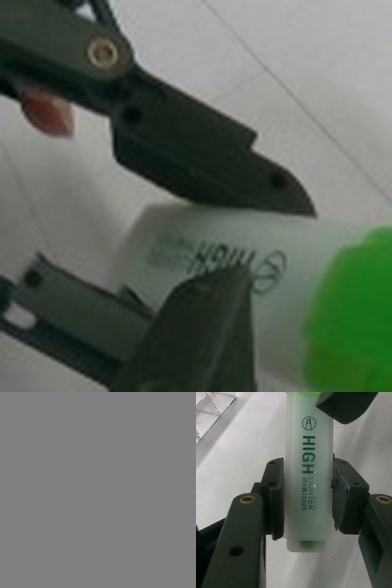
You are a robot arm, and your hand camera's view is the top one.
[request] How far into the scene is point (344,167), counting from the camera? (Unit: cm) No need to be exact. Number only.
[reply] 23
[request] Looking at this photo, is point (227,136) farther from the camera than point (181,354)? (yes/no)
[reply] yes
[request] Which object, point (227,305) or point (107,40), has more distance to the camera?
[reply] point (107,40)
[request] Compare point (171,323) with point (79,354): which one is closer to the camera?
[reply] point (171,323)
